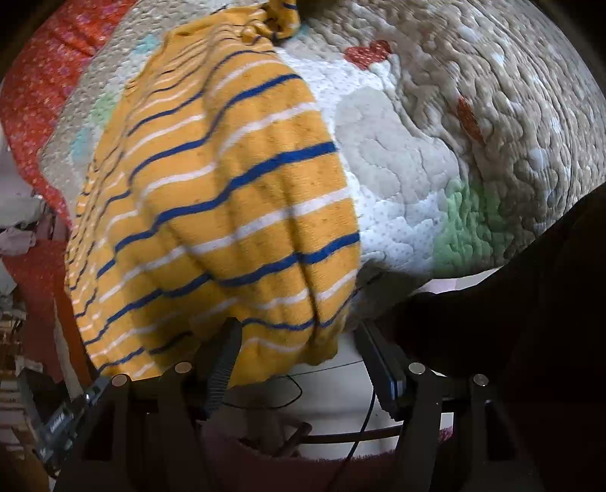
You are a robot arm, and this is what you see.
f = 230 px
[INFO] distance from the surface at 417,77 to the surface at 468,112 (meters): 0.051
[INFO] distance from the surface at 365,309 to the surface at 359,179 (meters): 0.160
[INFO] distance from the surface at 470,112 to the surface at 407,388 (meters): 0.174
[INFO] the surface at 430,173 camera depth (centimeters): 13.3
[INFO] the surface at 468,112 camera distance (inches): 4.2
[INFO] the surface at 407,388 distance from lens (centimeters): 6.5
